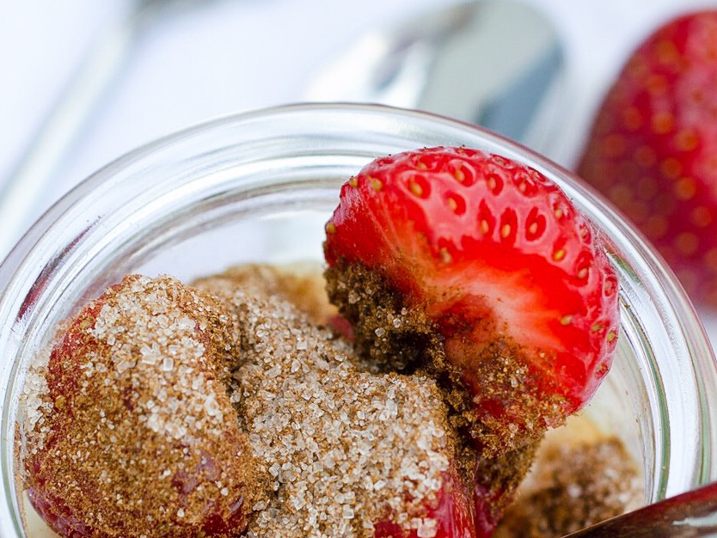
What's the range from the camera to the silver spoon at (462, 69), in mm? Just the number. 342
